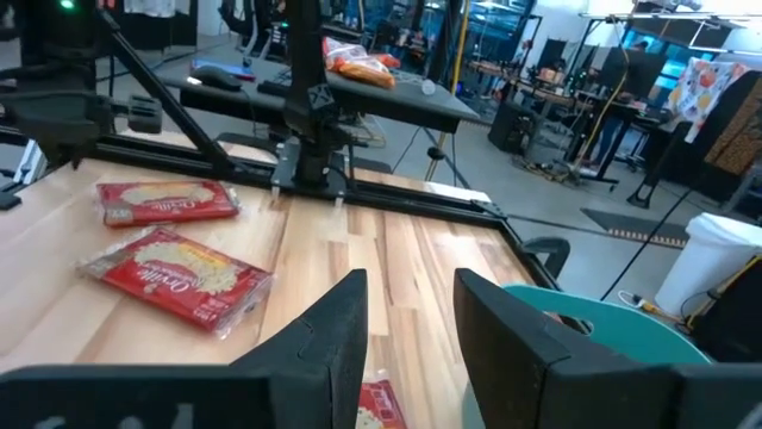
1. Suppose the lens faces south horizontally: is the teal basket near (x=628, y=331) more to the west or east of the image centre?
west
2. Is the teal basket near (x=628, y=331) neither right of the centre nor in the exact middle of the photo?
no
